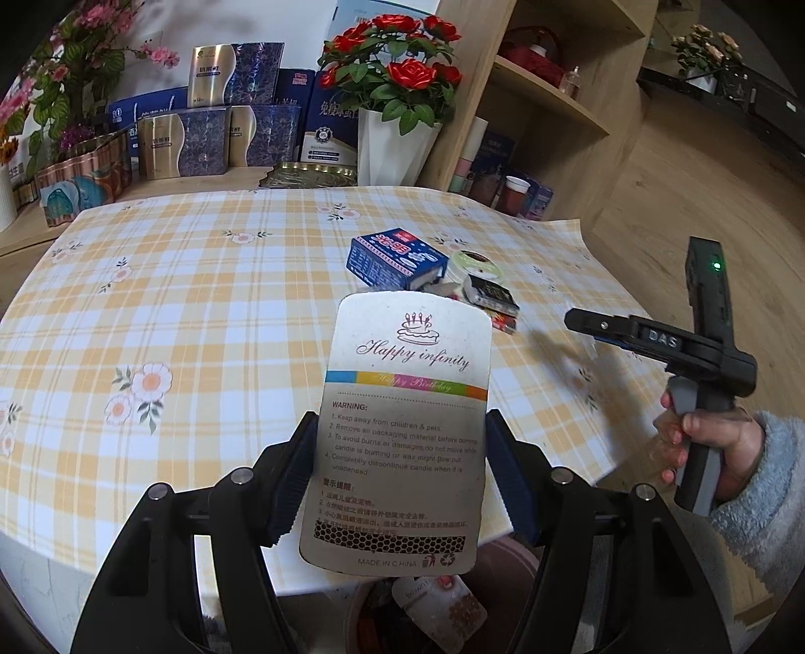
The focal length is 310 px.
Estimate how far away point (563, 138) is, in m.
0.697
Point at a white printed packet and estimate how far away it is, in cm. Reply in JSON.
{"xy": [395, 491], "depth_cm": 9.4}
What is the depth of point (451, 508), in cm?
9.6
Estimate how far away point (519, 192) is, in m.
0.701
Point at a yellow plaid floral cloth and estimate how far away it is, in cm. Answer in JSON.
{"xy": [166, 341], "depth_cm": 21.4}
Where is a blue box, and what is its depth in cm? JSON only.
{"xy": [390, 259], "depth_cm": 31.7}
